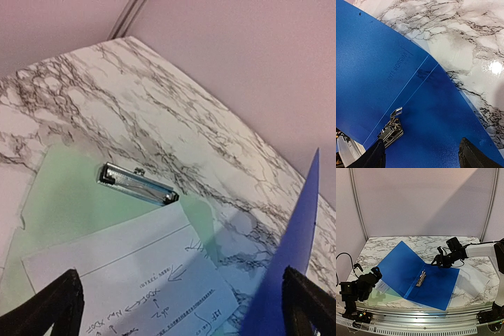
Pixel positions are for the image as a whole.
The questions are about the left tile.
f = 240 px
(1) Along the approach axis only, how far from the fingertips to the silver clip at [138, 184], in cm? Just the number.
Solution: 17.4
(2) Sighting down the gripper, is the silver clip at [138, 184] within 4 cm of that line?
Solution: no
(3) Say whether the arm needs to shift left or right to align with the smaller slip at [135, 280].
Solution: left
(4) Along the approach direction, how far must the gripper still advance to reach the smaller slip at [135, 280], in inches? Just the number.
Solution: 2.9
